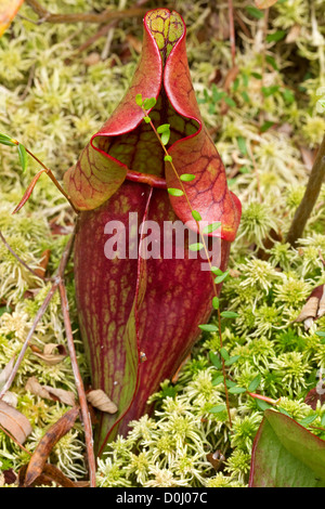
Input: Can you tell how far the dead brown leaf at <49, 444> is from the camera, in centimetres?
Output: about 31.7cm
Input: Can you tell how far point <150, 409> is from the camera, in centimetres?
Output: about 33.3cm
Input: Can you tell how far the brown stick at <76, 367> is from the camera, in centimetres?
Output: about 33.1cm
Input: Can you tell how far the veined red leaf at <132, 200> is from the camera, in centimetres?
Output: about 30.9cm
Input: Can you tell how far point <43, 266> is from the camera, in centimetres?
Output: about 37.0cm
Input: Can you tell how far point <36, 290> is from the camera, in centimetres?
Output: about 36.3cm
